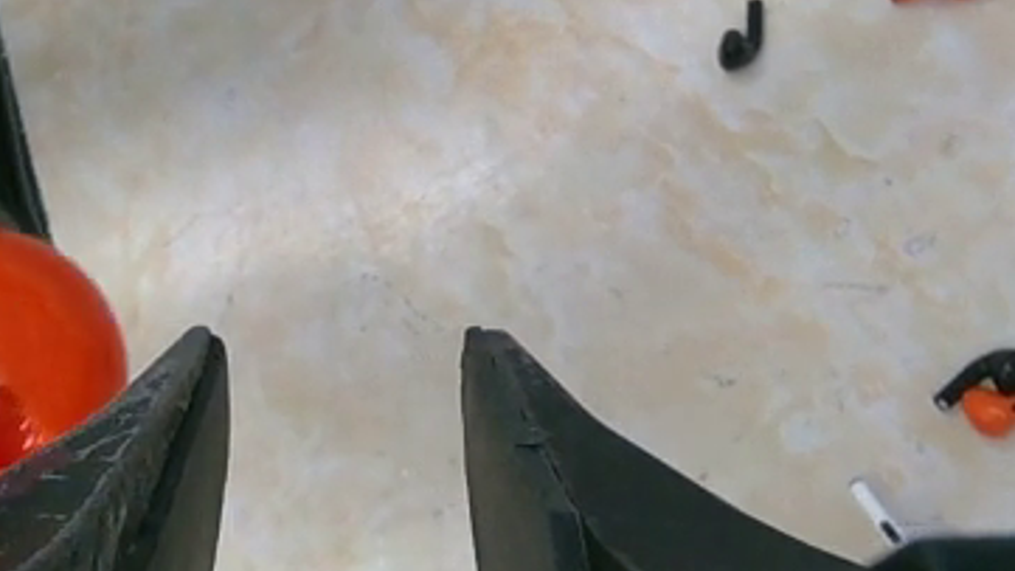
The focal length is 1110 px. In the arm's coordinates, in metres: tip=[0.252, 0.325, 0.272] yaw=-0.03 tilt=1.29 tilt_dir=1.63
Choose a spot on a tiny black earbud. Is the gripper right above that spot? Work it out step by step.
Tiny black earbud: at (1013, 369)
Spot straight below the gripper: (578, 543)
Error right in the picture ≈ 0.142 m
Error up in the picture ≈ 0.046 m
Picture right, in the arm's axes = (cos(yaw), sin(yaw)) = (cos(-0.03), sin(-0.03)) = (1.000, -0.030)
Picture up, in the arm's axes = (-sin(yaw), cos(yaw)) = (0.030, 1.000)
Move = error right * picture right + error up * picture up = 0.142 * (1.000, -0.030) + 0.046 * (0.030, 1.000) = (0.143, 0.042) m
Target = tip + move = (0.252, 0.325) + (0.143, 0.042) = (0.395, 0.367) m
Length of the move = sqrt(0.143^2 + 0.042^2) = 0.149 m
Lined up (within 0.02 m)? 0.149 >= 0.02, so no
